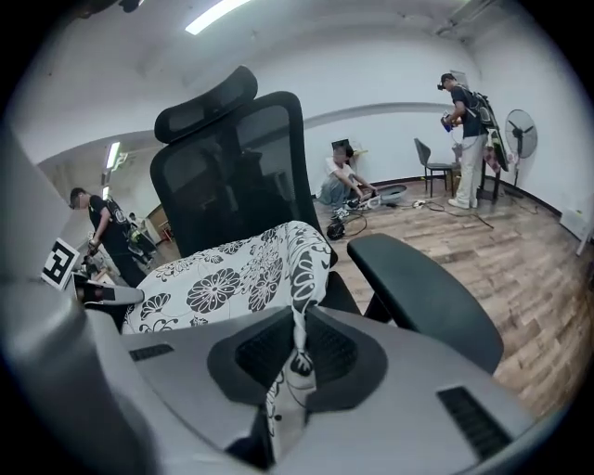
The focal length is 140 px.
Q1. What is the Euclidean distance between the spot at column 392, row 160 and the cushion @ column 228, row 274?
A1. approx 2.80 m

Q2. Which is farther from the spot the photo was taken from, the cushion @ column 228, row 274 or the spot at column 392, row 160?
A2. The spot at column 392, row 160 lies farther out.

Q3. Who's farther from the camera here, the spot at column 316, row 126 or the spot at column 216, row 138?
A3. The spot at column 316, row 126, by depth.

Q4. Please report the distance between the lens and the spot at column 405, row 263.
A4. Roughly 0.15 m from the viewpoint.

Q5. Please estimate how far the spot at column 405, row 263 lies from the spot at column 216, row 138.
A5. About 0.50 m.

